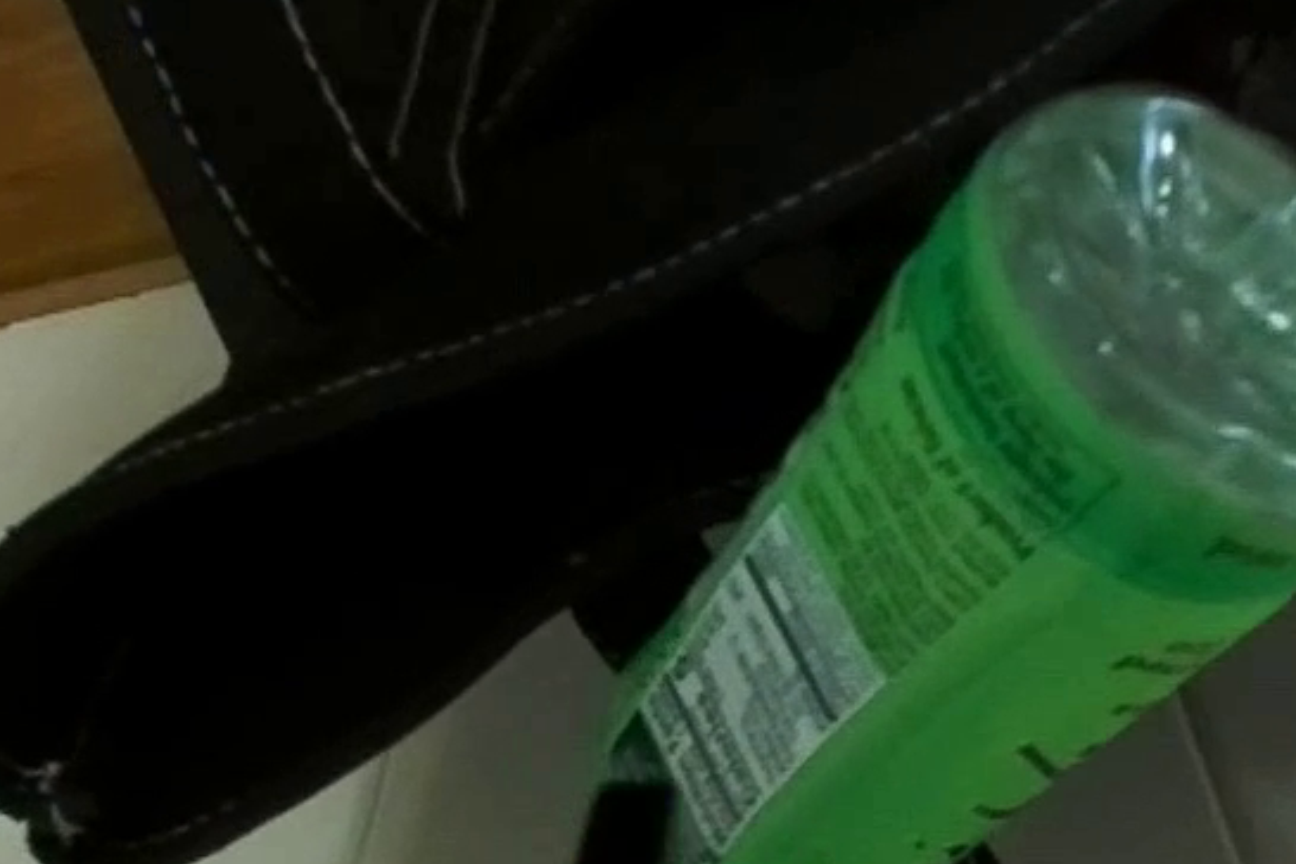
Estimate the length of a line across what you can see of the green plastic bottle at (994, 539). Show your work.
Real size ≈ 6.0 cm
Endpoints: (854, 360), (1131, 715)
Size in pixels = √((1131 − 854)² + (715 − 360)²) = 450 px
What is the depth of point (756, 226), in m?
0.254
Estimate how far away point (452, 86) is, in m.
0.313
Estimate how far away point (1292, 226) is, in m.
0.217
